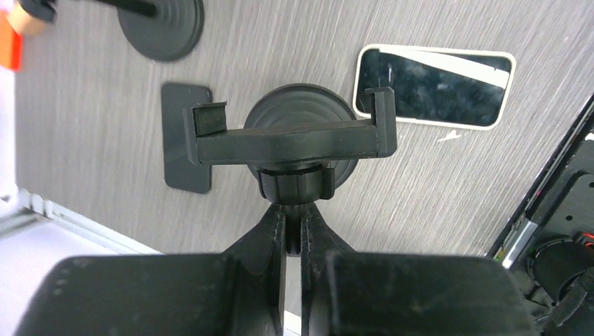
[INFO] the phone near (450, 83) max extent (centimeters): 15
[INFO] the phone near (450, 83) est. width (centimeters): 8
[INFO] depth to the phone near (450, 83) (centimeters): 31
